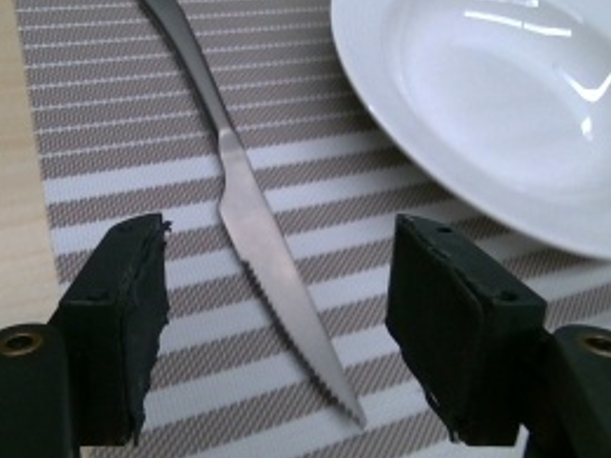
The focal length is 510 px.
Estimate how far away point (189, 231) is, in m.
0.203
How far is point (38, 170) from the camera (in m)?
0.204
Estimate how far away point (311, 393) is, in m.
0.181
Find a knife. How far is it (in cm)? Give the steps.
Pixel: (250, 198)
Edge pixels: (219, 219), (264, 199)
Span in the image = √((264 - 219)² + (219 - 199)²) = 49 px
Physical span ≈ 2.1 cm
Depth = focal length × physical span / span in the image = 510 × 2.1 / 49 = 21.9 cm
